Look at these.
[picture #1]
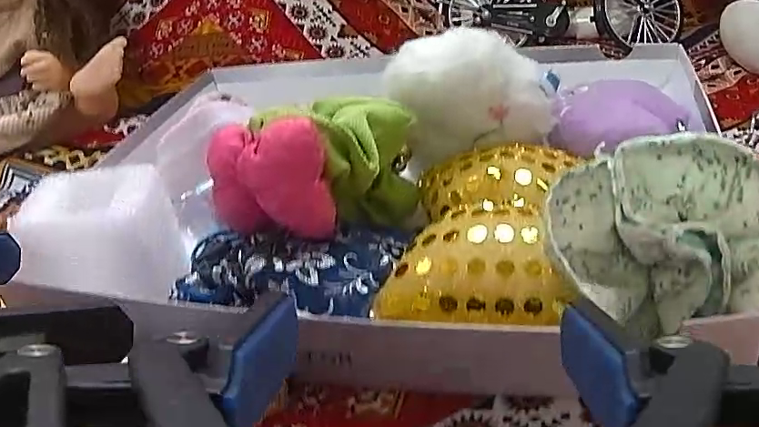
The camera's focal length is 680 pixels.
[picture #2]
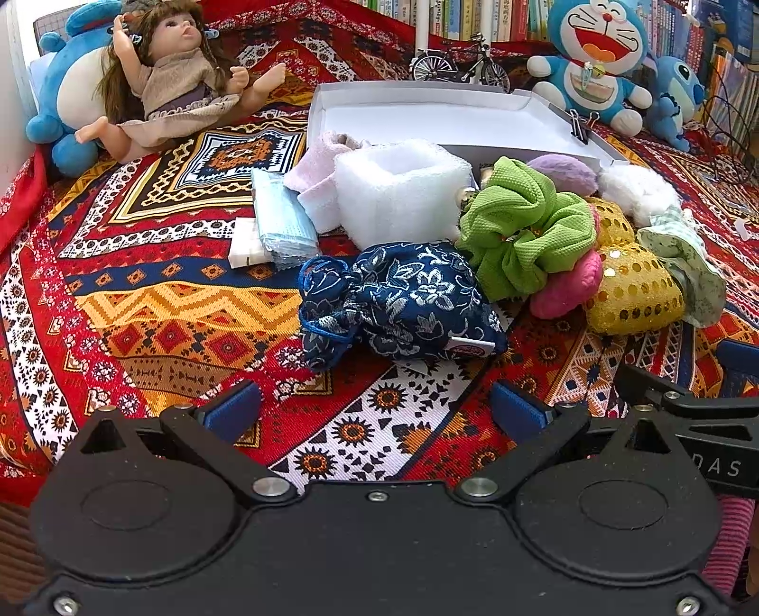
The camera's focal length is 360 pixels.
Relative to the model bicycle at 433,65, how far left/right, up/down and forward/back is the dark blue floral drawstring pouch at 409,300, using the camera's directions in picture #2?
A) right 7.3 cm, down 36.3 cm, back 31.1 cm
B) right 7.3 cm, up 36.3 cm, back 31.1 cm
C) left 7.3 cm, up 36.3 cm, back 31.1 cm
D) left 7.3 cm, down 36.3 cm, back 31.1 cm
D)
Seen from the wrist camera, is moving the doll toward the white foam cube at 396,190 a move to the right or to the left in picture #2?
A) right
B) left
A)
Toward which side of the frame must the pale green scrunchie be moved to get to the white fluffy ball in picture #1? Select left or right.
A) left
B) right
A)
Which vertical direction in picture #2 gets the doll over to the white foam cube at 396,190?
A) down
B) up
A)
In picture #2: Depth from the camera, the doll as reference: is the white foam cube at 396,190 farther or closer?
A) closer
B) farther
A)
